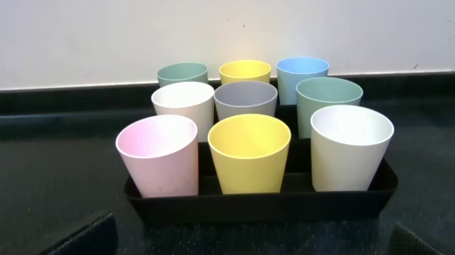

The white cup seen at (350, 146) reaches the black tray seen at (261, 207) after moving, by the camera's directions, 2.8 inches to the left, 2.2 inches down and 1.1 inches forward.
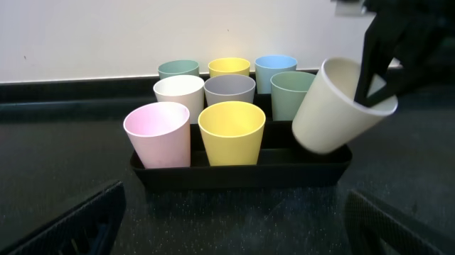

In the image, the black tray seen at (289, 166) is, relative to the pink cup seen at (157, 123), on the right.
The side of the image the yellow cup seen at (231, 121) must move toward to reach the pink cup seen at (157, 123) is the left.
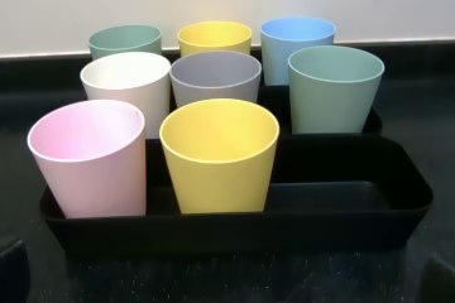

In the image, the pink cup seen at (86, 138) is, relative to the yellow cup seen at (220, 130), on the left.
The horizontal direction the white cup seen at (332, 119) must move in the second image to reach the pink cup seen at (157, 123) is left.
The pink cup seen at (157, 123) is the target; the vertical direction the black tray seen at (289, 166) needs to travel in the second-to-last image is up.
